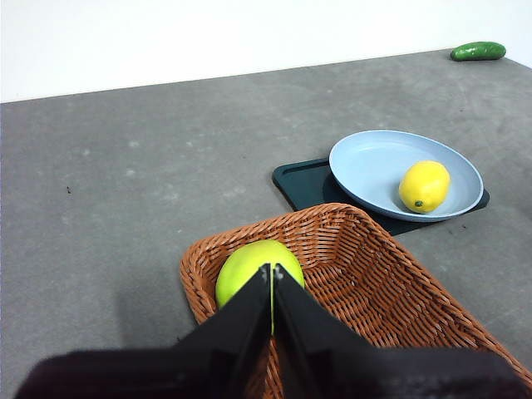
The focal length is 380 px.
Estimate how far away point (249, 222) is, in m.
0.46
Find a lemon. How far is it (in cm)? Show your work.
Position in the image: (424, 187)
Edge pixels: (406, 205), (444, 167)
Size in the image = sqrt((444 - 406)**2 + (205 - 167)**2) = 54 px
Actual size ~ 6.7 cm
Depth = focal length * actual size / size in the image = 380 * 6.7 / 54 = 47.1 cm
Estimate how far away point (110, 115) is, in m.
0.63
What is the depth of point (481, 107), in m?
0.76
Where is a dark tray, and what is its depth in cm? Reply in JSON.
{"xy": [307, 184], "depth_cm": 52.2}
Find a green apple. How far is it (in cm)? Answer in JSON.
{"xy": [243, 263], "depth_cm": 30.2}
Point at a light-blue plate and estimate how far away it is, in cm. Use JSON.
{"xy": [370, 161], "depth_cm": 57.3}
